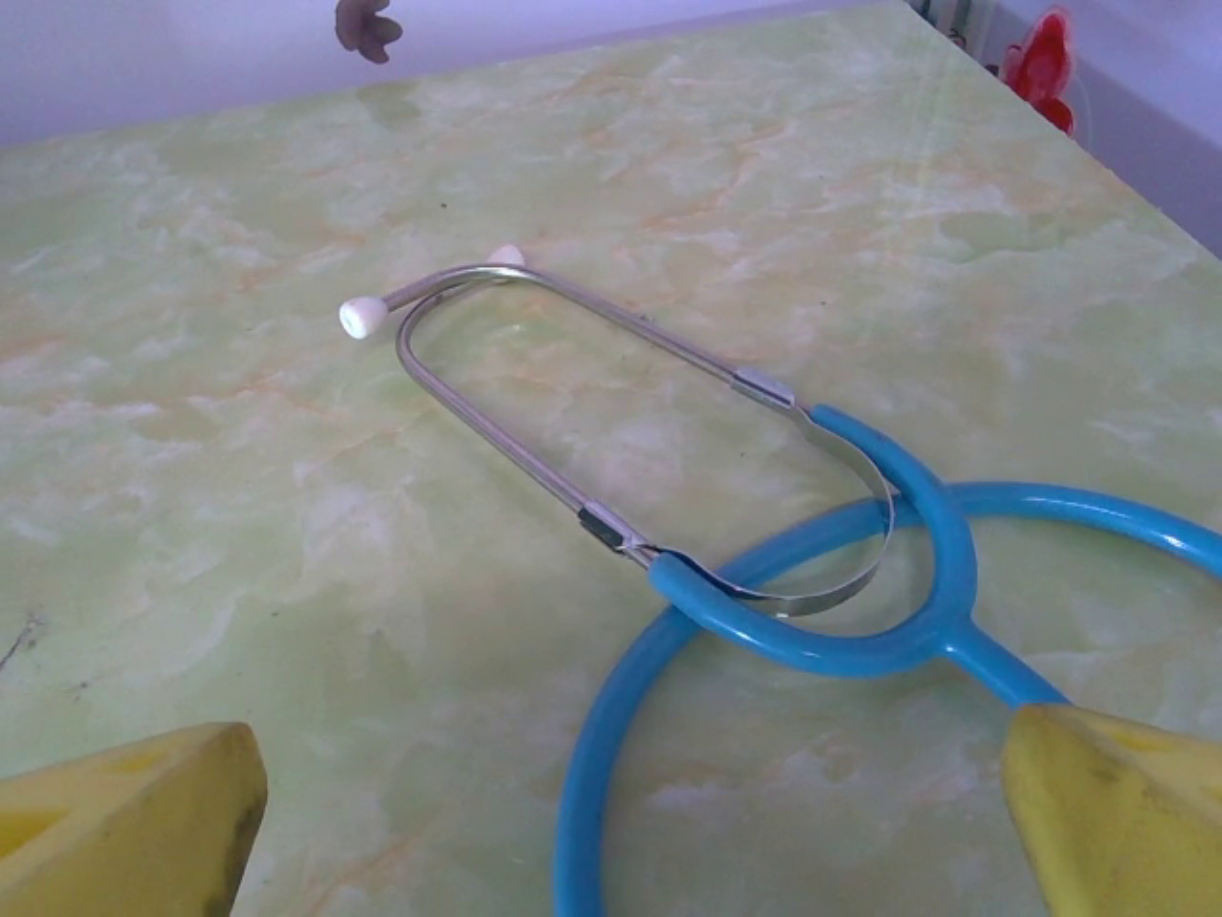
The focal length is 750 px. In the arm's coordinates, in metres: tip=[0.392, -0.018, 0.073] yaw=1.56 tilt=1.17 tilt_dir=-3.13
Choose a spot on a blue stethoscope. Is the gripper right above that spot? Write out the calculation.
Blue stethoscope: at (951, 574)
Where the gripper would land: (655, 873)
Error right in the picture ≈ 0.066 m
Error up in the picture ≈ 0.052 m
Picture right, in the arm's axes = (cos(yaw), sin(yaw)) = (cos(1.56), sin(1.56)) = (0.011, 1.000)
Picture up, in the arm's axes = (-sin(yaw), cos(yaw)) = (-1.000, 0.011)
Move = error right × picture right + error up × picture up = 0.066 × (0.011, 1.000) + 0.052 × (-1.000, 0.011) = (-0.051, 0.067) m
Goal = tip + move = (0.392, -0.018) + (-0.051, 0.067) = (0.341, 0.049) m
Distance to move = √((-0.051)² + 0.067²) = 0.084 m
Lined up (within 0.02 m)? 0.084 ≥ 0.02, so no
